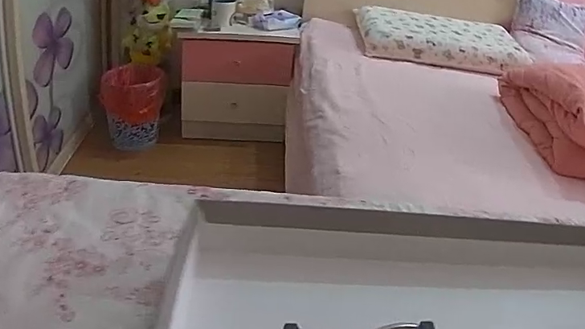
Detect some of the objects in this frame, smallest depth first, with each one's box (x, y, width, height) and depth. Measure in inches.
1. trash bin: [100, 64, 67, 87], 66.0 in
2. pillow: [354, 6, 178, 70], 66.4 in
3. pink nightstand: [177, 27, 123, 115], 71.7 in

